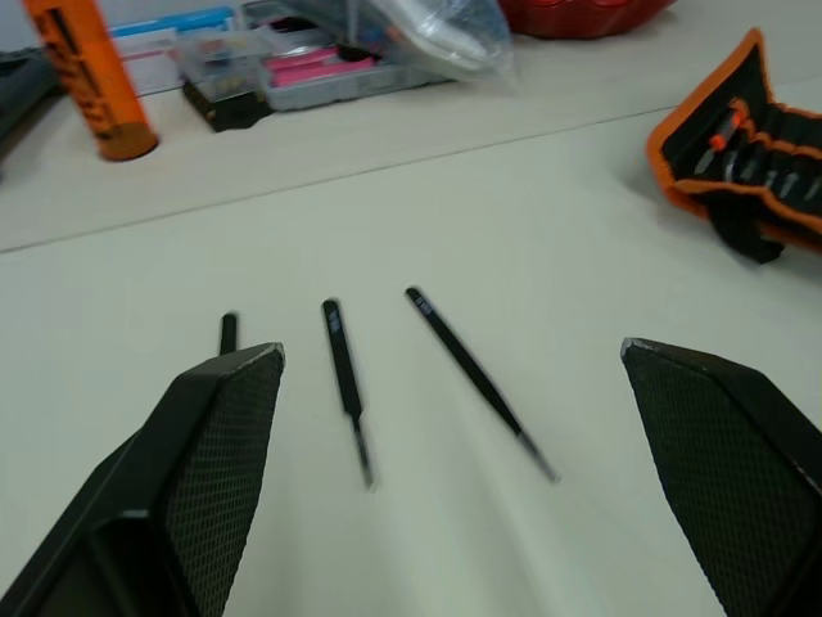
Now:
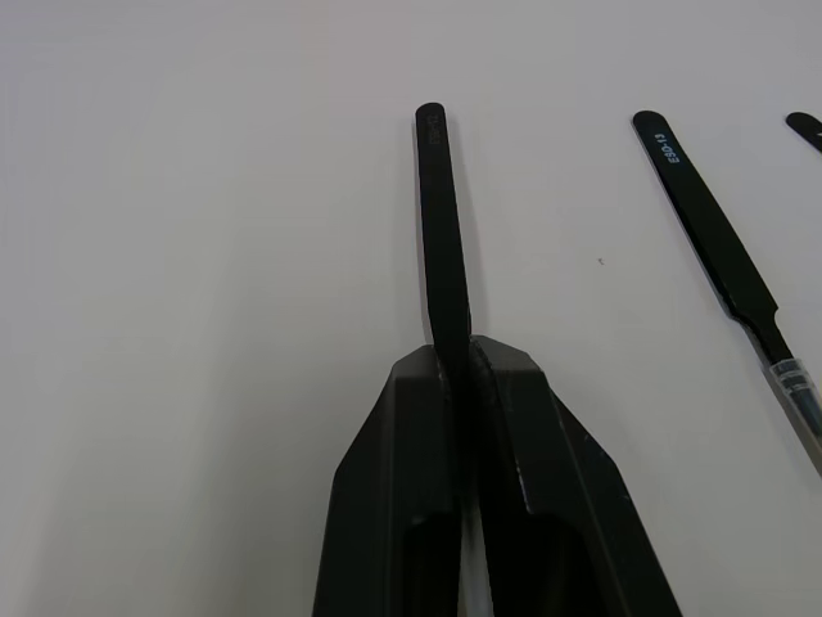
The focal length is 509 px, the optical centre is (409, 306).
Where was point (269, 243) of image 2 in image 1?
[100, 441]
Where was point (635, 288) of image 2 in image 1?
[283, 434]
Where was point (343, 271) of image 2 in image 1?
hidden
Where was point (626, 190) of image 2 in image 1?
[293, 377]
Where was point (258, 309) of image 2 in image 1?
hidden
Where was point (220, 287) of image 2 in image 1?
[72, 471]
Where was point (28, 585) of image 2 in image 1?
out of view
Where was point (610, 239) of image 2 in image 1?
[277, 408]
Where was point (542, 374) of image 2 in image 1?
on the gripper
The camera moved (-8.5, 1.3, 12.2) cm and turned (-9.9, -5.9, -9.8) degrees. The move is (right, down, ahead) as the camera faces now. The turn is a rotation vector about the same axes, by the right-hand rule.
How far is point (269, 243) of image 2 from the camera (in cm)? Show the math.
In image 1: (100, 441)
Lens distortion: small
Without the rotation = (100, 441) rotated by (9.9, 5.9, 9.8) degrees = (164, 300)
Disparity in x = 164 - 269 = -105 px
Pixels from centre = 164 - 409 = -245 px
Depth = (focal length · move right - pixels from centre · move ahead) / disparity = (509 · (-8.5) - (-245) · 12.2) / (-105) = (-4326.5 - (-2989)) / (-105) = -1337.5 / (-105) = 12.7 cm
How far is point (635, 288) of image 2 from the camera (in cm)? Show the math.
In image 1: (283, 434)
Lens distortion: small
Without the rotation = (283, 434) rotated by (9.9, 5.9, 9.8) degrees = (328, 324)
Disparity in x = 328 - 635 = -307 px
Pixels from centre = 328 - 409 = -81 px
Depth = (focal length · move right - pixels from centre · move ahead) / disparity = (509 · (-8.5) - (-81) · 12.2) / (-307) = (-4326.5 - (-988.2)) / (-307) = -3338.3 / (-307) = 10.9 cm
